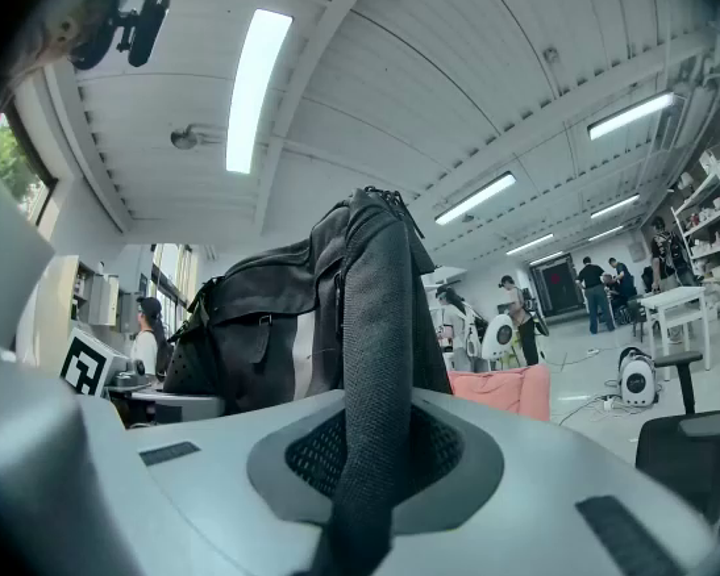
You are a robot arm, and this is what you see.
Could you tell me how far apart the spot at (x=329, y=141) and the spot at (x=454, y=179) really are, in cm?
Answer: 151.9 centimetres
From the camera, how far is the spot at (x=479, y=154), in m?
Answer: 1.765 metres
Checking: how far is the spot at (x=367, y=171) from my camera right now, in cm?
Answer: 207.5 centimetres
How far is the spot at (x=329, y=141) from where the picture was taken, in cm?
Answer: 163.6 centimetres
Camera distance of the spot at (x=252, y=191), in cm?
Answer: 209.4 centimetres
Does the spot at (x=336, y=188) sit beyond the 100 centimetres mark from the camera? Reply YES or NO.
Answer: YES
